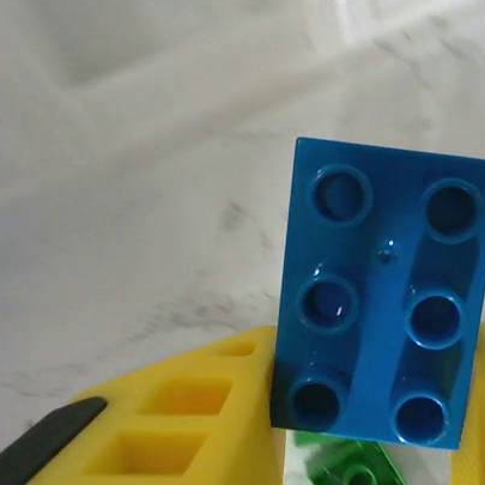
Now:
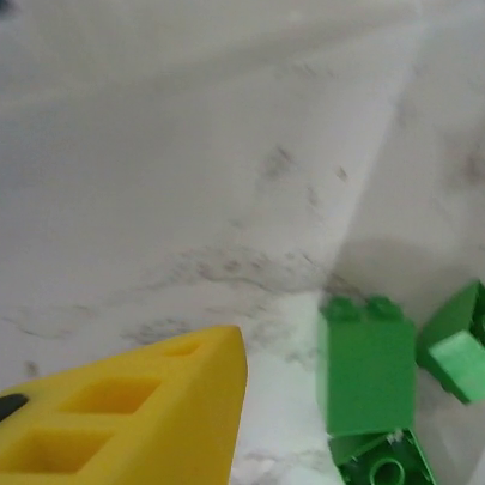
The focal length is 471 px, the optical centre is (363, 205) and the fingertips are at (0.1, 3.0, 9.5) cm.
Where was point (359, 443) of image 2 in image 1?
[331, 455]
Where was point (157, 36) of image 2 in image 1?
[114, 126]
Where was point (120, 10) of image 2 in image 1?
[81, 110]
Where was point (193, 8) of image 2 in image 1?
[141, 100]
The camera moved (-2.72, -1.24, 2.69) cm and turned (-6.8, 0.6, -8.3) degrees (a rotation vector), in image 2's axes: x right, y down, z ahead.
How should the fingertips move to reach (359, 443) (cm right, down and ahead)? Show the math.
Same point in image 1: (331, 455)
Lens distortion: small
Corrected for the turn = (331, 455) rotated by (6.8, -0.6, 8.3) degrees = (298, 381)
Parallax in y = 381 − 443 = -62 px
Pixels from centre = 381 − 205 = 176 px
Depth = (focal length × move down − pixels from centre × move ahead) / parallax = (471 × (-1.24) − 176 × 2.69) / (-62) = (-584.04 − 473.44) / (-62) = -1057.48 / (-62) = 17.1 cm
Right of the camera ≈ -0.1 cm
Down from the camera ≈ 8.8 cm
Offset = (right, down, depth) − fingertips = (-0.1, 8.8, 17.1) − (0.1, 3.0, 9.5) = (-0.2, 5.8, 7.6) cm
Would the fingertips close on that exact spot? no
